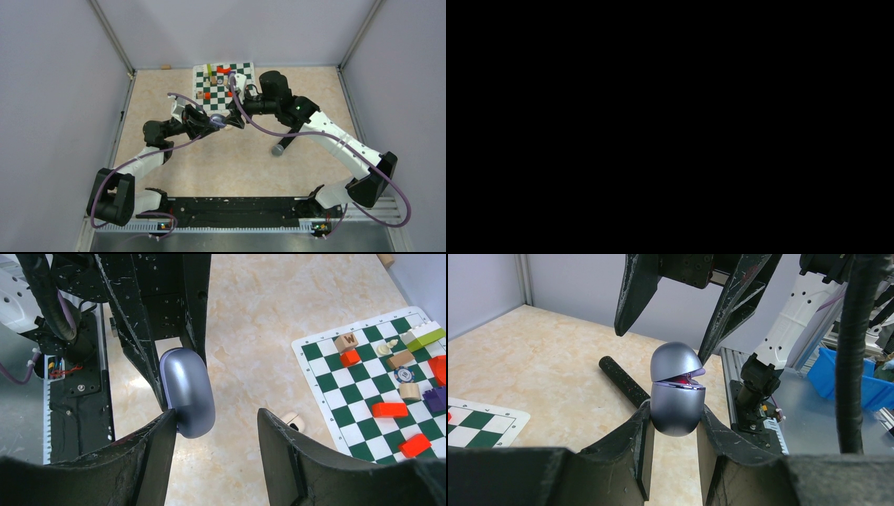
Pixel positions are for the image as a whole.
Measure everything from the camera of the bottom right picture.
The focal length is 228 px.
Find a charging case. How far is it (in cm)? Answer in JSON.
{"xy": [675, 393], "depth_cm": 10.4}
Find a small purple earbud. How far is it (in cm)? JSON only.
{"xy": [695, 372], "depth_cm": 11.7}
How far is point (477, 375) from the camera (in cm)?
48.0
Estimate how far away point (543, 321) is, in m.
0.72
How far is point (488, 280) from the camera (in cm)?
65.1
